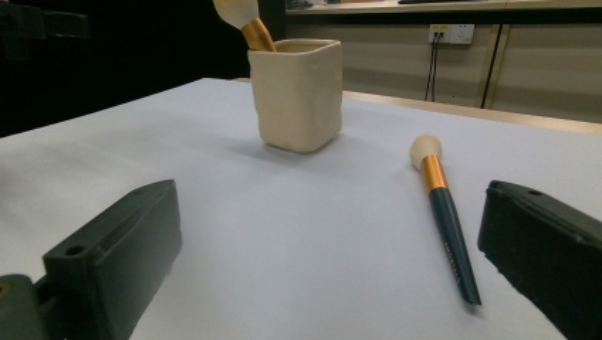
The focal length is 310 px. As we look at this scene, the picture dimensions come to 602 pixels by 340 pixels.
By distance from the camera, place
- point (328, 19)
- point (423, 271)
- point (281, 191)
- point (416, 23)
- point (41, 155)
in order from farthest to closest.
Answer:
point (328, 19) → point (416, 23) → point (41, 155) → point (281, 191) → point (423, 271)

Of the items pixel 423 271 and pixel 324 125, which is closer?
pixel 423 271

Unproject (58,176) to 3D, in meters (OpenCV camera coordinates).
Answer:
(-0.269, 0.008, 0.340)

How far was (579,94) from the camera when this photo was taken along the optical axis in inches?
45.95

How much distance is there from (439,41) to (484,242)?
4.796 ft

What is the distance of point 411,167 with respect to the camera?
0.998ft

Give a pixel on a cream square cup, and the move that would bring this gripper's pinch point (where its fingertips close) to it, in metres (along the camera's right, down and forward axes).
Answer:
(297,94), offset (-0.012, -0.080, 0.190)

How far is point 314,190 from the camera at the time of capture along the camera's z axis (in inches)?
11.12

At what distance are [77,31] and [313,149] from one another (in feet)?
0.937

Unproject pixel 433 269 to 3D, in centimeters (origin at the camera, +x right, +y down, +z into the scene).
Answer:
(8.5, 6.4, 19.6)

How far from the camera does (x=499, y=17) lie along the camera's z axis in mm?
912

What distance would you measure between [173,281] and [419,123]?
33.2 centimetres

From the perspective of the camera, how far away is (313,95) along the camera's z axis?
0.307 meters

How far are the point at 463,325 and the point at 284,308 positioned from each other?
0.319ft

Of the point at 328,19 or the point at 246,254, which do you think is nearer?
the point at 246,254

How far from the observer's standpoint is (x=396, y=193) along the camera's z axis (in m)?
0.269

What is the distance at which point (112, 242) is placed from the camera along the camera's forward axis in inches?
2.21

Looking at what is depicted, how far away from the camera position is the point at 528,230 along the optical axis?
6.8 cm

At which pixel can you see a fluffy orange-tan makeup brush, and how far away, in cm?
[243, 19], 30.0 cm
